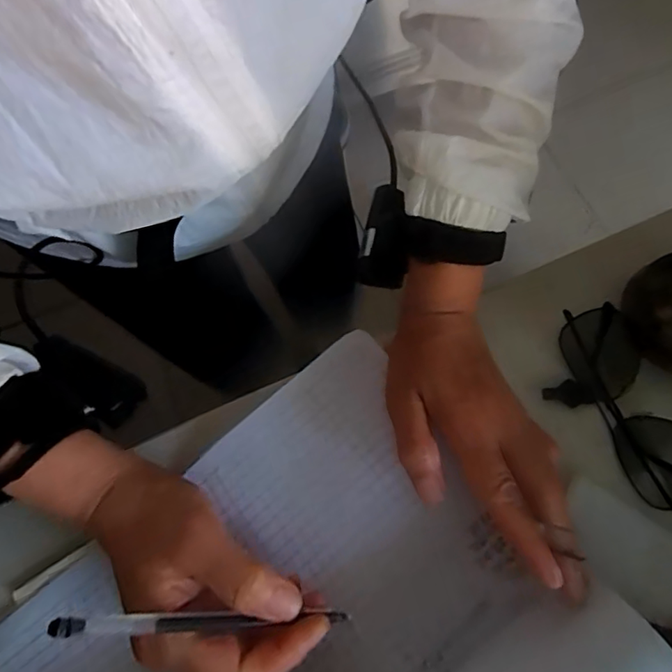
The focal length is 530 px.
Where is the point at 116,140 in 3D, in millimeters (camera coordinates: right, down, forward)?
(-83, -76, 210)

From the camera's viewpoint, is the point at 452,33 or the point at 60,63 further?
the point at 452,33

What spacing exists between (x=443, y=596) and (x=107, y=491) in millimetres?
196

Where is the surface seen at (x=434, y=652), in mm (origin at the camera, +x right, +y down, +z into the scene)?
(57, 174, 313)

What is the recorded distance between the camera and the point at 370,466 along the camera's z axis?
1.150ft

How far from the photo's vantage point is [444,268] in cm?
32.8

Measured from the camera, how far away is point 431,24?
0.296 metres

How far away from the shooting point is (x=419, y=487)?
29.9 cm

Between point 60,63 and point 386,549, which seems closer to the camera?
point 60,63

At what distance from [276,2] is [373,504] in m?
0.277

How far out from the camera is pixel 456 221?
0.314m

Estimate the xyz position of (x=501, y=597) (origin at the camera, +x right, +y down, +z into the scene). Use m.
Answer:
(0.097, 0.148, 0.314)

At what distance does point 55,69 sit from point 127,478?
0.213 m

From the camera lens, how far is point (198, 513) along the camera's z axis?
0.292m

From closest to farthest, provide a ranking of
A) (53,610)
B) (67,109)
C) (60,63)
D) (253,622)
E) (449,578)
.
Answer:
(60,63) → (67,109) → (253,622) → (449,578) → (53,610)

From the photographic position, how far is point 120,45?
0.169 m

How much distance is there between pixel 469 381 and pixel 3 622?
0.314 metres

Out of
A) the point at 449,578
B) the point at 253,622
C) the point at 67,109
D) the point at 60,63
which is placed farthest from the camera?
the point at 449,578

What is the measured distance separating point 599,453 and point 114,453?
296 mm

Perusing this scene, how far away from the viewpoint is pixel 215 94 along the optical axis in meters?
0.204

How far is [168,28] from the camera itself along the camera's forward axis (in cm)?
17.0

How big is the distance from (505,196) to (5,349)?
0.302 meters

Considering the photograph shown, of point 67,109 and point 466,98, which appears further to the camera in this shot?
point 466,98
